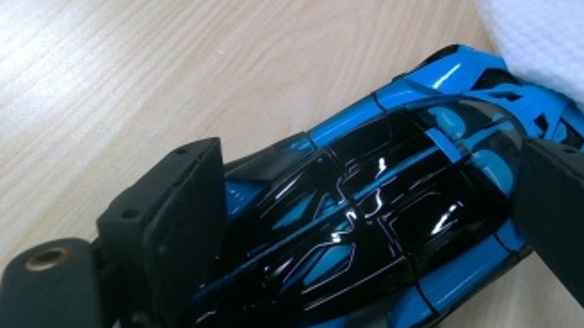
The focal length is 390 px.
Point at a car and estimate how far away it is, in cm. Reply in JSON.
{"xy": [371, 234], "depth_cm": 8.8}
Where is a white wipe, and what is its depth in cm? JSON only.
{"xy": [570, 34], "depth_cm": 12.1}
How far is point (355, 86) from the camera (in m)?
0.16
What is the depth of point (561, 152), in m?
0.08
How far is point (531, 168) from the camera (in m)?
0.08
